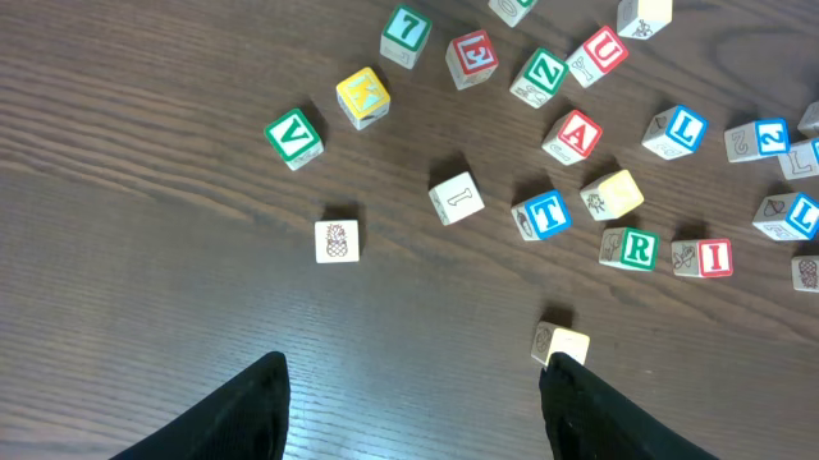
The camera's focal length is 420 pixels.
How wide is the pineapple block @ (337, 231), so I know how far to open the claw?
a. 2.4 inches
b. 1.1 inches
b.

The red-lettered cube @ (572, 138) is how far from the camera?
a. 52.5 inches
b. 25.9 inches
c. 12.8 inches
c.

